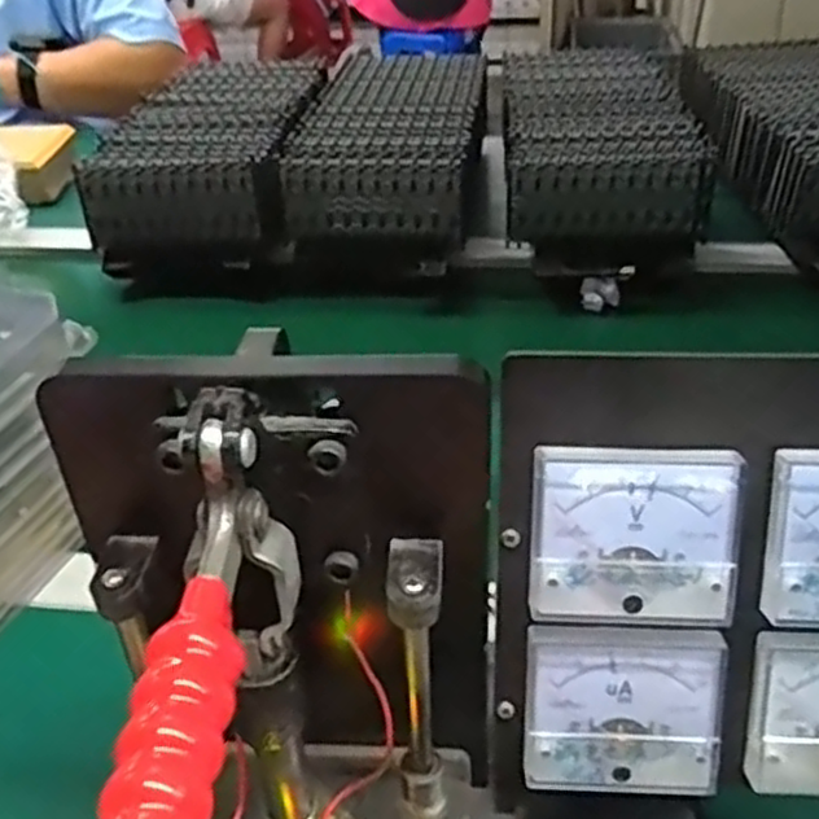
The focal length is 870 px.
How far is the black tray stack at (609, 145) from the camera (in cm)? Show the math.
Edges: (612, 48), (612, 267)
Actual size: about 22.5 cm
Size in pixels = 267 - 48 = 219 px
Distance = focal length * actual size / size in pixels = 870 * 22.5 / 219 = 89.4 cm
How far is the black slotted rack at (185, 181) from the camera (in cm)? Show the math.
Edges: (103, 268), (325, 69)
Actual size: about 30.8 cm
Size in pixels = sqrt((325 - 103)^2 + (268 - 69)^2) = 298 px
Distance = focal length * actual size / size in pixels = 870 * 30.8 / 298 = 89.9 cm
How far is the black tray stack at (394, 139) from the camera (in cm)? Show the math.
Edges: (283, 150), (480, 150)
Actual size: about 20.3 cm
Size in pixels = 480 - 283 = 197 px
Distance = focal length * actual size / size in pixels = 870 * 20.3 / 197 = 89.6 cm
